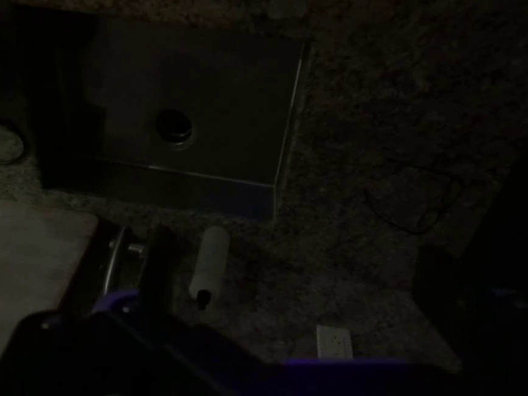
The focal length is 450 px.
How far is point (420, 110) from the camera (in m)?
0.773
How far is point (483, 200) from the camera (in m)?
0.862
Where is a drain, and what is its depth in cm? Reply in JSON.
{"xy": [173, 123], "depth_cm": 103.3}
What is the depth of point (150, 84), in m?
0.981
